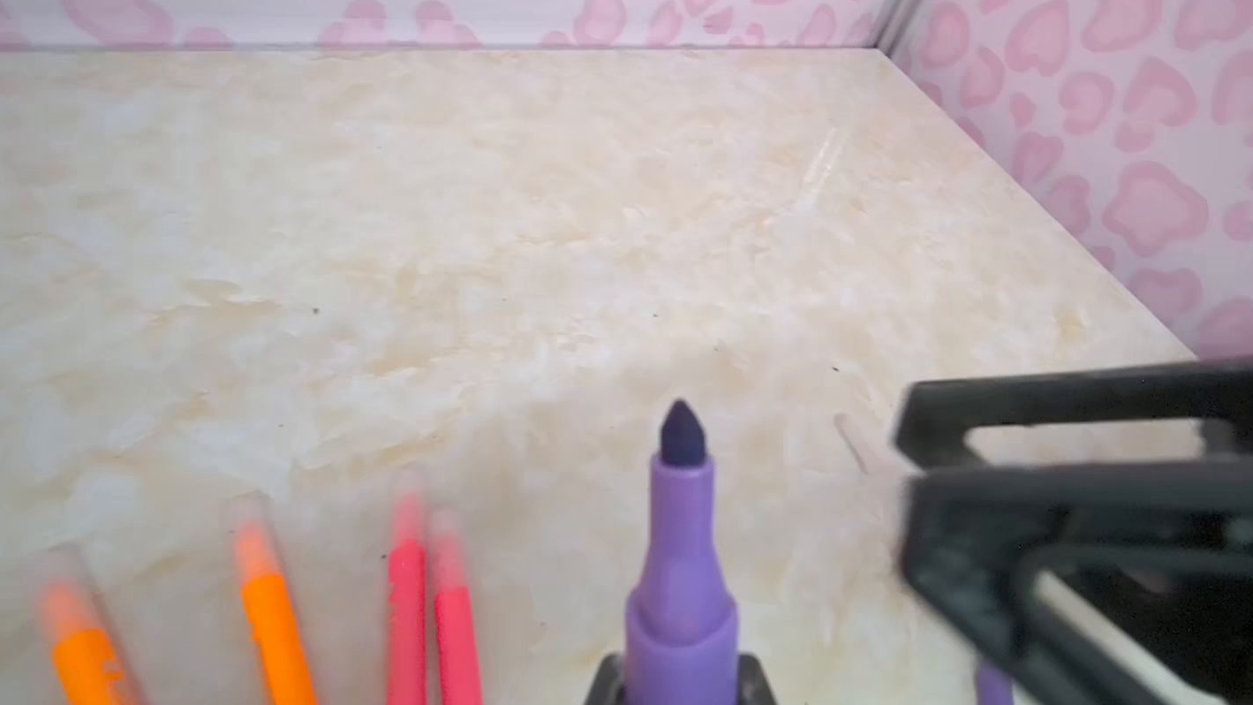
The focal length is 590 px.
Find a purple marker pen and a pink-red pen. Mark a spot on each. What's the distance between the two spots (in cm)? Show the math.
Purple marker pen: pixel (683, 618), depth ≈ 6.8 cm
Pink-red pen: pixel (407, 559), depth ≈ 26.4 cm
Offset across the image ≈ 13.3 cm
Depth offset = 26.4 − 6.8 = 19.6 cm
Distance = √(offset across the image² + depth offset²) = √(13.3² + 19.6²) = 23.7 cm
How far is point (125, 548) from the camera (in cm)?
24.8
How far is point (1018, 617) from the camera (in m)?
0.074
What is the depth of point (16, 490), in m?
0.250
